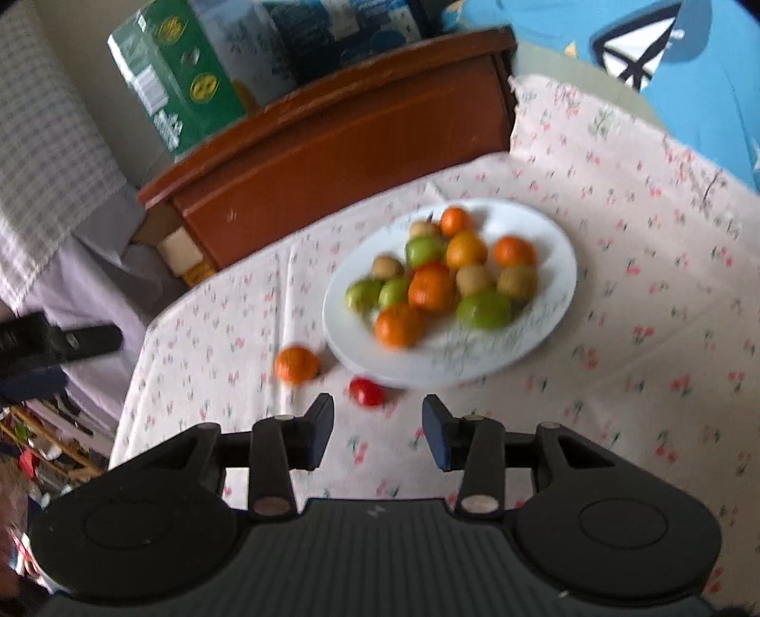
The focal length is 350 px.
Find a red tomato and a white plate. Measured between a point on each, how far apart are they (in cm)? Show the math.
Red tomato: at (362, 390), depth: about 22.2 cm
White plate: at (452, 354), depth: about 21.8 cm
Offset in the image plane: about 6.1 cm
Depth offset = 22.2 - 21.8 = 0.4 cm
Total distance = sqrt(offset in the image plane^2 + depth offset^2) = sqrt(6.1^2 + 0.4^2) = 6.1 cm
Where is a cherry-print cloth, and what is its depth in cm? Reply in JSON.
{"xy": [650, 365], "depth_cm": 16.0}
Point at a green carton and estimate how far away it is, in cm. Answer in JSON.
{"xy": [165, 56], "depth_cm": 24.9}
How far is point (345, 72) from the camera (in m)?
0.300
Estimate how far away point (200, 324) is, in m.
0.391
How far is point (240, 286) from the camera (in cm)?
41.0
